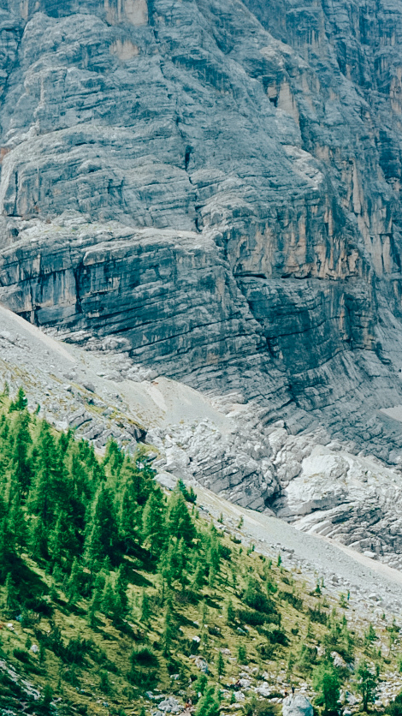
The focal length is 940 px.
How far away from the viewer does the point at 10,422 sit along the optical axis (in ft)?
254

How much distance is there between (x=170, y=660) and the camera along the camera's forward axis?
54.4 meters

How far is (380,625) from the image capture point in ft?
229

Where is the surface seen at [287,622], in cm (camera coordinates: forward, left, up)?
(6418, -607, -1850)

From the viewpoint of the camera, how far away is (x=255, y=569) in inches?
2799

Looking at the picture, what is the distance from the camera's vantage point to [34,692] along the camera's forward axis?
4529cm

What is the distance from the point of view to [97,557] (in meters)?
62.3

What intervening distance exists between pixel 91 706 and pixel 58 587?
437 inches

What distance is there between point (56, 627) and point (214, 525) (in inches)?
1038

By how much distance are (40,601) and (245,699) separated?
13.4 metres

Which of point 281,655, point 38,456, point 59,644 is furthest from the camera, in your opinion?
point 38,456

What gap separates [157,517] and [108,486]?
4.62 meters

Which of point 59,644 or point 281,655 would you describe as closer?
point 59,644

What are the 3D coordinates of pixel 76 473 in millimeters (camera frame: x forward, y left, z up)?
(72572, 9638, -8992)

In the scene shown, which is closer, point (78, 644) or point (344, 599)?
point (78, 644)

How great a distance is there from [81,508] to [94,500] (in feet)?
3.76

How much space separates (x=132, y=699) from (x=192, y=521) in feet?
84.3

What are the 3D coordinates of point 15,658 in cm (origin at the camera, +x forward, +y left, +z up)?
(4694, 948, -1532)

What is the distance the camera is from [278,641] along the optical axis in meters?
60.7

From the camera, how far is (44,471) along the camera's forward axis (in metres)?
67.4

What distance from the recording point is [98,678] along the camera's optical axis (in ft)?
163

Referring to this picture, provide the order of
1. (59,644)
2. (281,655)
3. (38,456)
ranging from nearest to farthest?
(59,644) → (281,655) → (38,456)

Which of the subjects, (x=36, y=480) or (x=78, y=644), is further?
(x=36, y=480)
